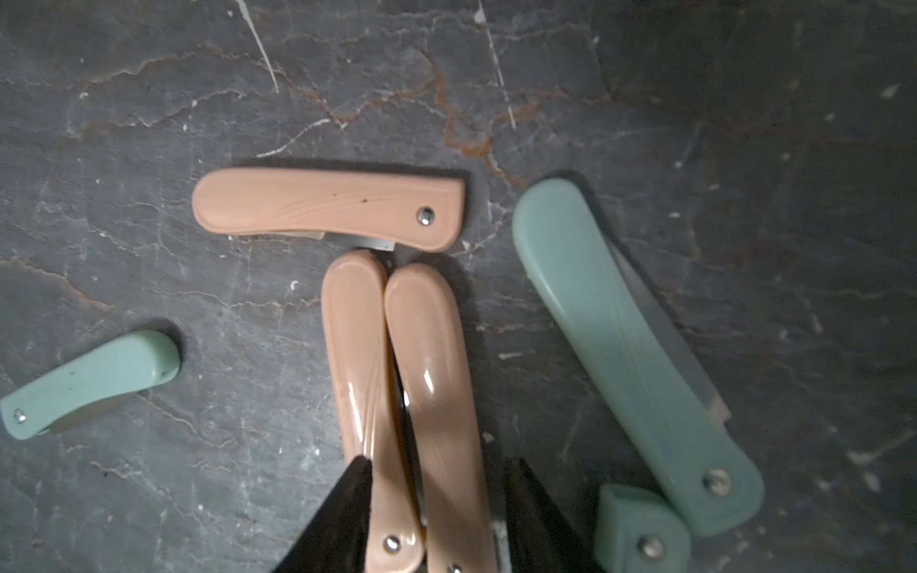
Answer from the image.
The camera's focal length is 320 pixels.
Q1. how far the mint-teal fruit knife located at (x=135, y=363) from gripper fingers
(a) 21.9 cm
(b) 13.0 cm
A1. b

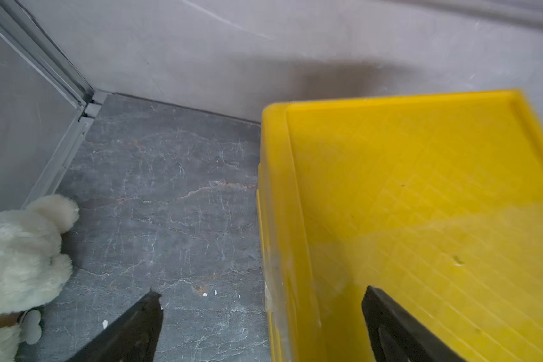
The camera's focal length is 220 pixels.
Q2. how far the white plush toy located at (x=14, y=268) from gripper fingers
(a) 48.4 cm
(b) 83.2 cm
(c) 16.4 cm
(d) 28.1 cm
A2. d

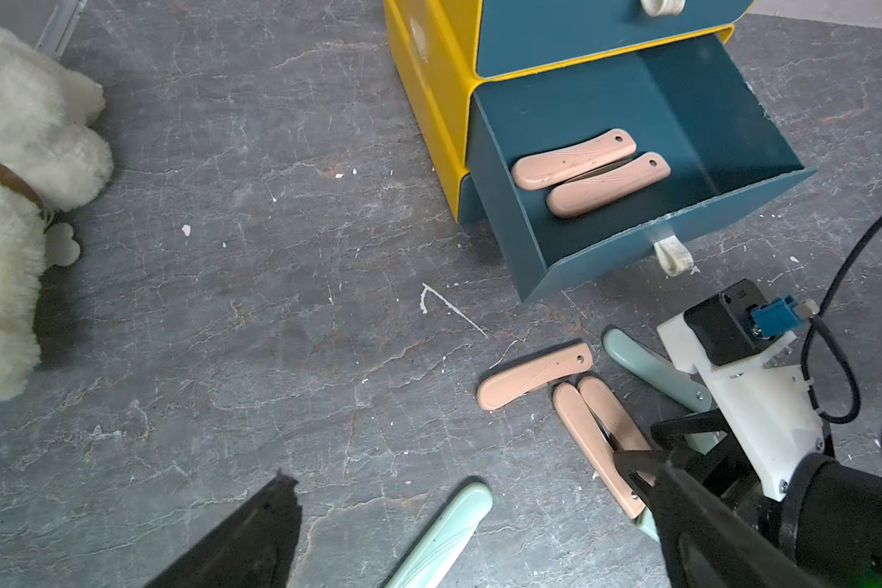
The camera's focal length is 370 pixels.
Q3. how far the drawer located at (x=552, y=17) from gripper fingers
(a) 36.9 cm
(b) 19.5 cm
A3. b

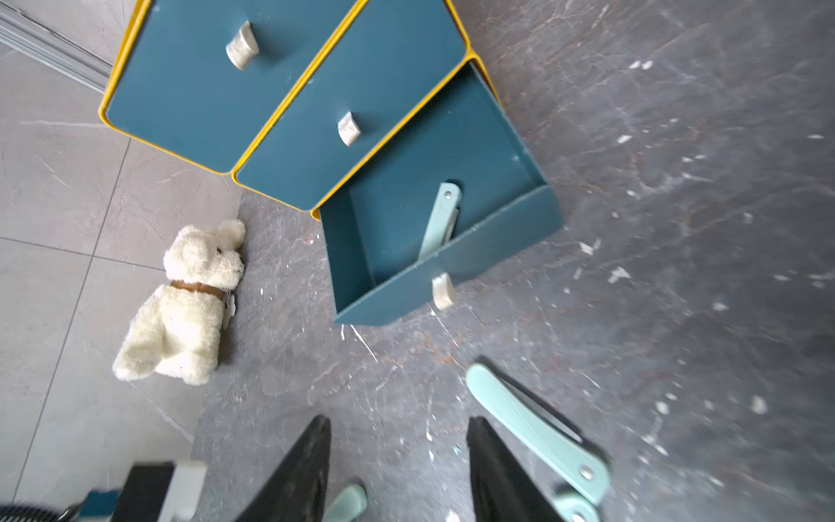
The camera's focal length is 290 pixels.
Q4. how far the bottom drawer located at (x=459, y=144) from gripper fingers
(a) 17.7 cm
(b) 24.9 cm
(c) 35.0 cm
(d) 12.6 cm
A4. b

